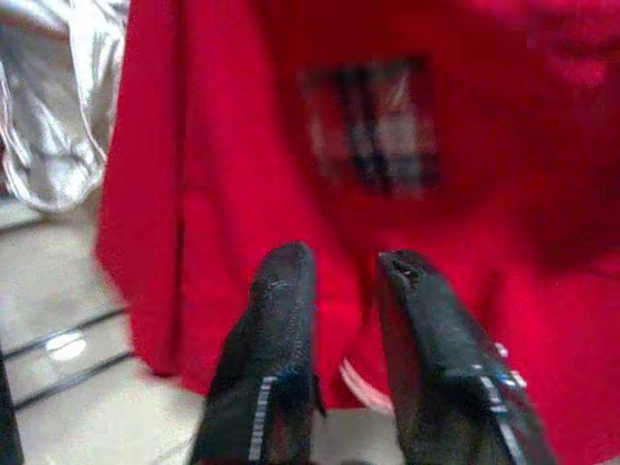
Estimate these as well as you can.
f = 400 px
Estimate the real-world distance between point (276,277) and point (15,141). (in cm) Reply in plain English.
=> Roughly 65.3 cm in a straight line.
How far is point (15,141) from where the picture was taken, in cm? Reply in plain English.
=> Approximately 56.1 cm.
Depth of point (97,31) from the viewer, in cm? Reply in plain English.
=> About 49.7 cm.
the camera and point (27,349) less than 44 cm apart? Yes or no?
=> No
76 cm: is point (105,46) farther than that from the camera? Yes or no?
=> No
Is point (49,180) or is point (277,335) the farther one from the camera? Reply in plain English.
=> Point (49,180), I'd say.
Now find how far point (27,349) is from point (277,335). (in cm) Reply in plain English.
=> Roughly 111.5 cm.
Does point (276,277) fall at a range of less than 5 cm from the camera? Yes or no?
=> No
